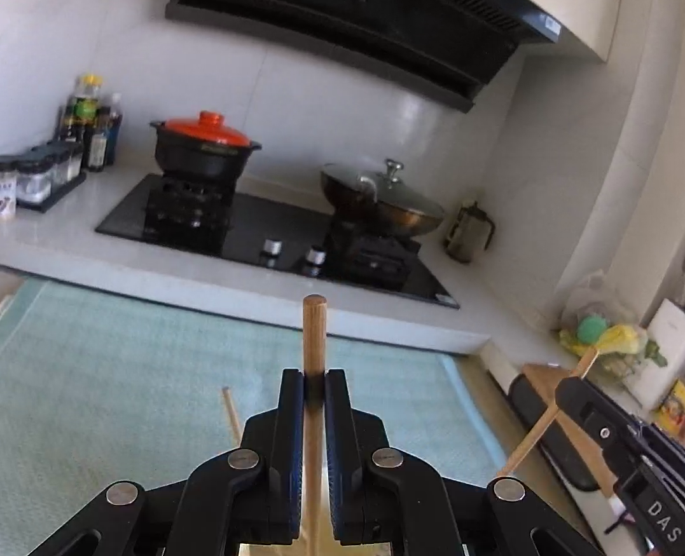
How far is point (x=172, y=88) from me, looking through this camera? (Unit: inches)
35.5 inches
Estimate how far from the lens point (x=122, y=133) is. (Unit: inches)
35.9 inches
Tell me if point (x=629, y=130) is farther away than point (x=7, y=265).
yes
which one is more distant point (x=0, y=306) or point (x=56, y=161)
point (x=56, y=161)
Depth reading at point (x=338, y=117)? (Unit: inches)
41.5 inches
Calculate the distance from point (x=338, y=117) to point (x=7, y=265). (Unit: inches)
35.7 inches
